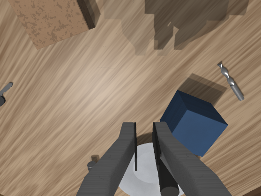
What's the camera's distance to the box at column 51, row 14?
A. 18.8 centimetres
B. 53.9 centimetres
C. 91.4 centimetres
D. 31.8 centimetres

A

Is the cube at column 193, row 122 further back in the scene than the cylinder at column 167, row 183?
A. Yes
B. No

B

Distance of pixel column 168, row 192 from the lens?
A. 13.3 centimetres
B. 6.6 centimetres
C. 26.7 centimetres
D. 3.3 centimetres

C

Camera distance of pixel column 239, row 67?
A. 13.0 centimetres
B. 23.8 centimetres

B

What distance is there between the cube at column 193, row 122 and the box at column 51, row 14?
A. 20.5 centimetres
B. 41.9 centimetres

A

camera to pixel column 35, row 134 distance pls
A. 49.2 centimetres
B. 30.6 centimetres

B

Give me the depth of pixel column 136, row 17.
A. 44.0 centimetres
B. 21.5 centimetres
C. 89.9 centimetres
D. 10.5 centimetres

B

